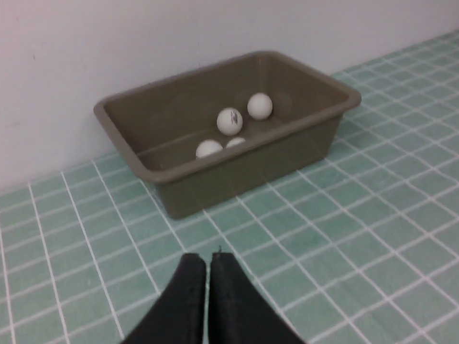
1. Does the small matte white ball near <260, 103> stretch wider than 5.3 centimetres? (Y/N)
N
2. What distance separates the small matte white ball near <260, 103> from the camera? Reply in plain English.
The depth of the small matte white ball near <260, 103> is 66.9 centimetres.
